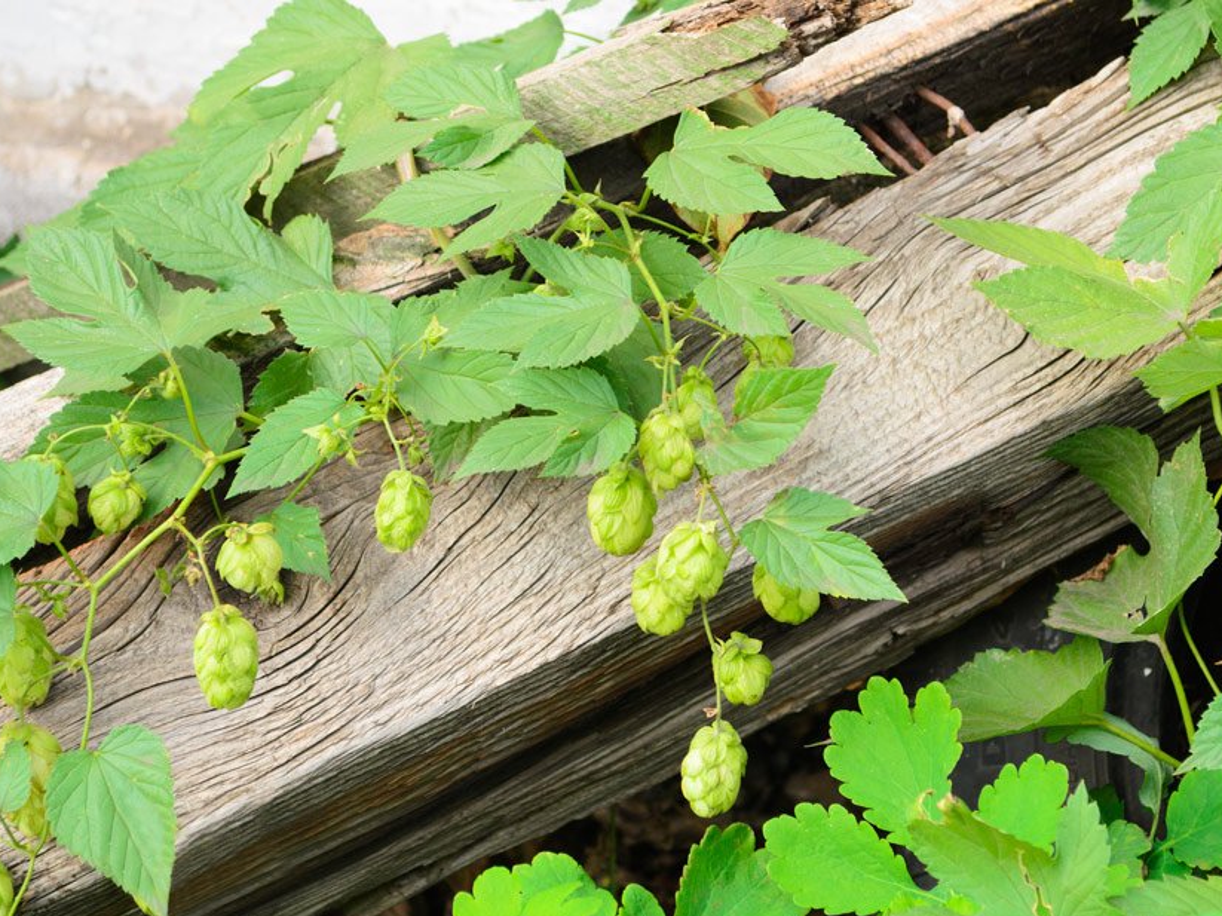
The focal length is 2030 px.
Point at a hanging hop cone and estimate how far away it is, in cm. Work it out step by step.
Pixel: (36, 771)
Opposite edges: (25, 722), (36, 838)
Apparent size = √((36 - 25)² + (838 - 722)²) = 117 px
Real size ≈ 3.3 cm
Distance from the camera = focal length · real size / apparent size = 2030 · 3.3 / 117 = 57.3 cm
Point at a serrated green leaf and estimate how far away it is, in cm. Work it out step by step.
Pixel: (750, 152)
Opposite edges: (646, 175), (863, 143)
Apparent size = √((863 - 646)² + (175 - 143)²) = 219 px
Real size ≈ 6.5 cm
Distance from the camera = focal length · real size / apparent size = 2030 · 6.5 / 219 = 60.3 cm
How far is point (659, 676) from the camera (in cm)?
64.3
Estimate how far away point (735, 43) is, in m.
0.688
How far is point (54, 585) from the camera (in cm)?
59.7
